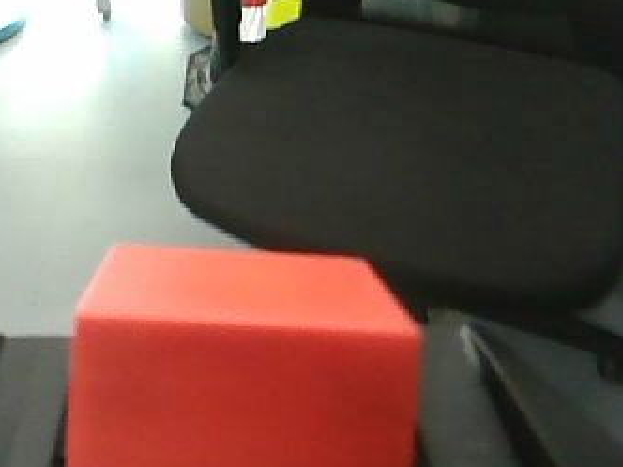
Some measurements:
**Tell me the distance between the surface at 40,272 and the surface at 197,160. Give it in metres. Number only.**
0.53

**How far back from the lens is the surface at 177,4, in metres? Number only.**
1.86

**Work out how far the surface at 117,222 is from the camera's viewpoint. Give it in metres. Number only.**
1.51

**How far does the surface at 473,265 sit from the surface at 293,92, in metres? Number only.**
0.35

**Measure how far the surface at 177,4 and the surface at 117,222 are from each other. Give it in metres. Number only.**
0.58

